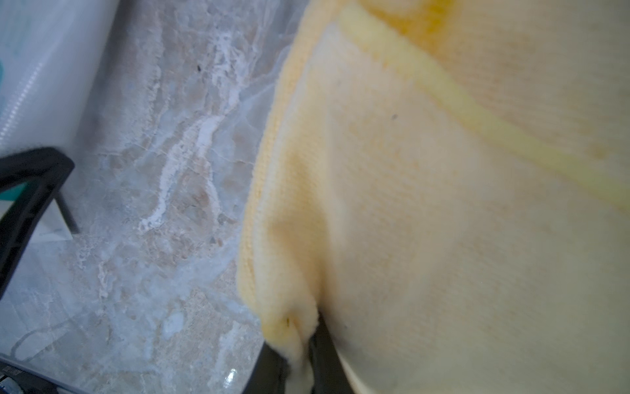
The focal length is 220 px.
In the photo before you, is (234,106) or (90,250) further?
(90,250)

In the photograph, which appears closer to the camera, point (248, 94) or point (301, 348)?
point (301, 348)

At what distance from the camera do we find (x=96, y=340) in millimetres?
210

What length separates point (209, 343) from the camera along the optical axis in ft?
0.516

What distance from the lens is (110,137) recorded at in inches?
5.00

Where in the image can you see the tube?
(41, 67)

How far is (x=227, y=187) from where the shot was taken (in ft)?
0.371

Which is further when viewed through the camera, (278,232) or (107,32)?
(107,32)

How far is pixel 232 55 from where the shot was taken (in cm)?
9.3

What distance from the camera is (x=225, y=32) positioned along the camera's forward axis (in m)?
0.091

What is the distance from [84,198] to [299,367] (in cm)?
17.9

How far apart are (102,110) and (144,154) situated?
3.3cm

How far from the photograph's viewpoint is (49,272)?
19.9 centimetres

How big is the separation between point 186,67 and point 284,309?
4.13 inches

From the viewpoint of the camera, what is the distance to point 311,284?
0.078 m

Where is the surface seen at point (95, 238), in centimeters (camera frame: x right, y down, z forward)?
(-15.3, 2.9, 16.2)

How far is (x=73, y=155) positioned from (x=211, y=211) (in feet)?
0.344

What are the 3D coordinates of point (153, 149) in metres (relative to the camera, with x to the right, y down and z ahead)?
(-0.082, -0.024, 0.120)
